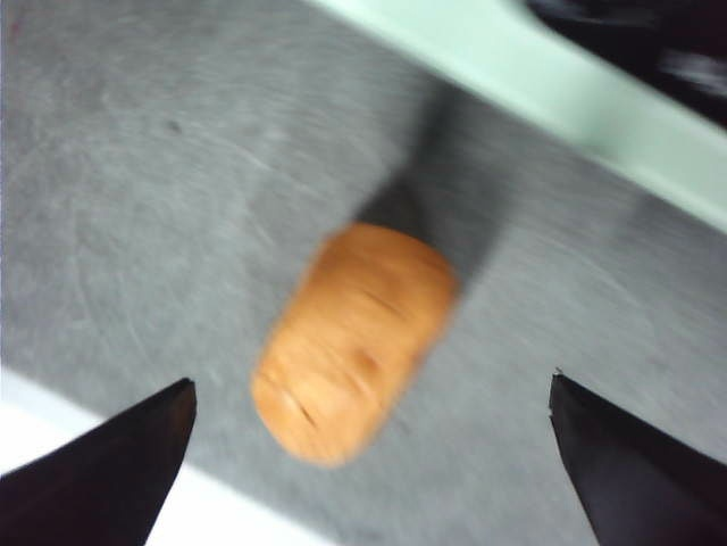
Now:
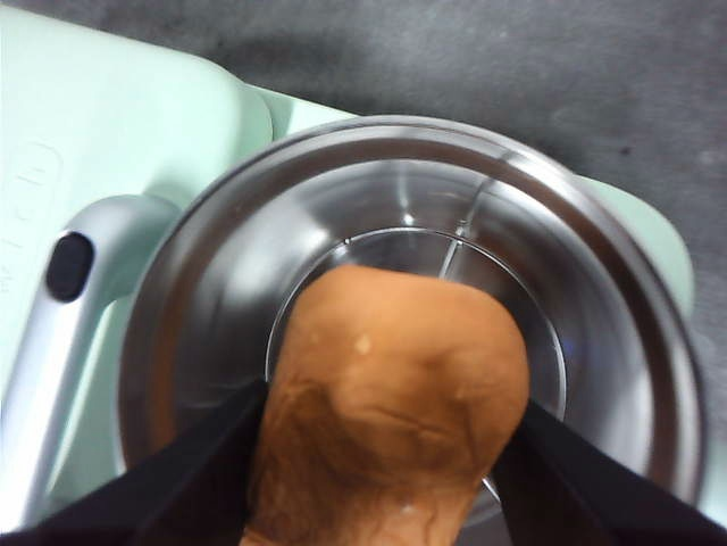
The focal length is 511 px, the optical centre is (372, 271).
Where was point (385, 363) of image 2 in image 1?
moved
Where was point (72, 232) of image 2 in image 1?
out of view
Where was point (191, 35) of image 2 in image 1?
out of view
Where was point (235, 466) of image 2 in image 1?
on the gripper
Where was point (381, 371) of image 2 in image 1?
moved
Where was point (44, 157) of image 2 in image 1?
out of view
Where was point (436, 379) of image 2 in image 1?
moved
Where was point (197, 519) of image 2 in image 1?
on the gripper
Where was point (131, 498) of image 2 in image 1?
on the gripper
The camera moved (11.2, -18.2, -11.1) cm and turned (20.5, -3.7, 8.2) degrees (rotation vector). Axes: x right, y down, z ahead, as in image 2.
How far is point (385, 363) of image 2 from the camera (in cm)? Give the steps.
In image 1: it moved, so can't triangulate
Estimated depth ≈ 8.5 cm
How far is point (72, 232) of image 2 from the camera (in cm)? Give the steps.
In image 1: out of view, so can't triangulate
Estimated depth ≈ 16.5 cm
